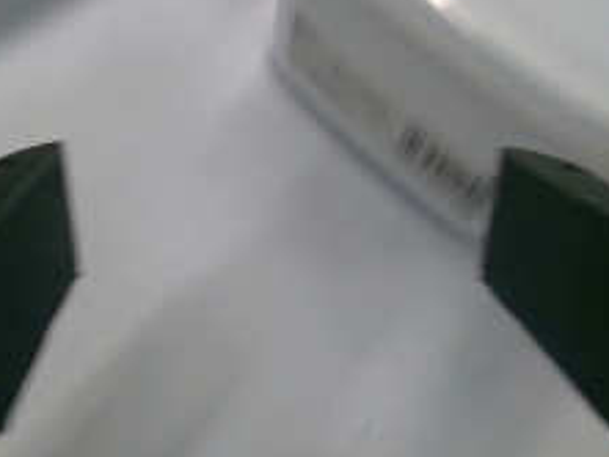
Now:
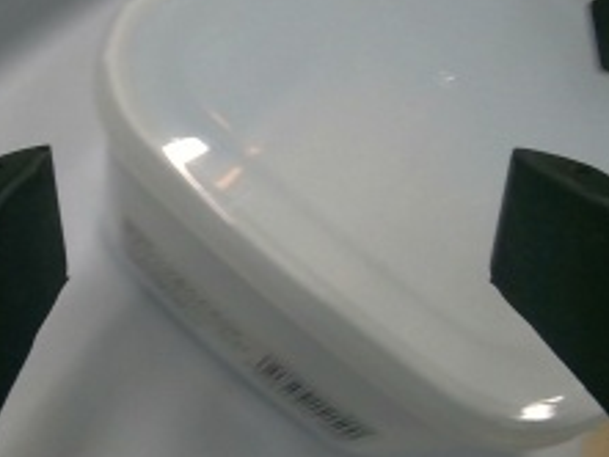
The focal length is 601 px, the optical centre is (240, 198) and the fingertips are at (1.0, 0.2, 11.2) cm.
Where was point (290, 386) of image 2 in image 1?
[427, 157]
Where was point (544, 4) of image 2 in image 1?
out of view
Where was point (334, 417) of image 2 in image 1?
[467, 182]
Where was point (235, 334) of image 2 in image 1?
[383, 113]
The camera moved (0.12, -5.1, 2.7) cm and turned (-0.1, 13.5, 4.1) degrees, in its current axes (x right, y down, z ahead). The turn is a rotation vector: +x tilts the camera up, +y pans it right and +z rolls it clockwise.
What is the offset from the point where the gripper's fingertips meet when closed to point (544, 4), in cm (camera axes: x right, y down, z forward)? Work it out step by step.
In image 1: out of view, so can't triangulate
Depth by eye ≈ 15.1 cm
Right of the camera = (x - centre x) * depth / focal length = (544 - 240) * 15.1 / 601 = 7.6 cm
Down from the camera = (y - centre y) * depth / focal length = (4 - 198) * 15.1 / 601 = -4.9 cm
Offset = (right, down, depth) - fingertips = (7.6, -4.9, 15.1) - (1.0, 0.2, 11.2) = (6.6, -5.1, 3.9) cm
Would the fingertips close on that exact spot? no
